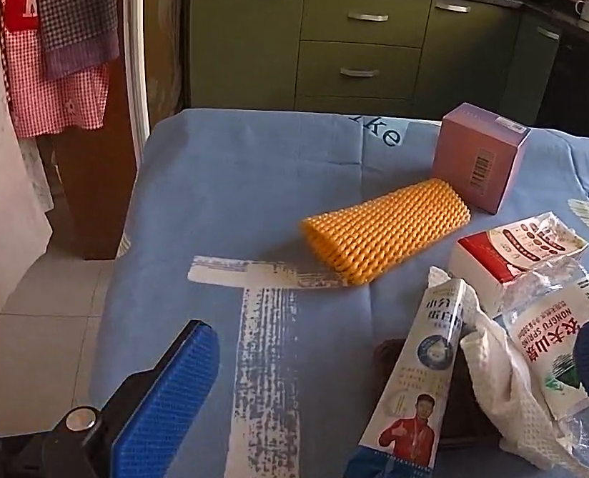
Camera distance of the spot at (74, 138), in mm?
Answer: about 1022 mm
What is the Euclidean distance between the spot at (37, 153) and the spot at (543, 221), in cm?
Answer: about 117.3 cm
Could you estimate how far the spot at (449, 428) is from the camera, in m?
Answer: about 0.203 m
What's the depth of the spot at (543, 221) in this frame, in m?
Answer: about 0.322 m
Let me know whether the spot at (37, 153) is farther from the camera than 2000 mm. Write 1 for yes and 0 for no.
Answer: 0
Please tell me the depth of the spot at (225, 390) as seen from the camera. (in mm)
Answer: about 247 mm
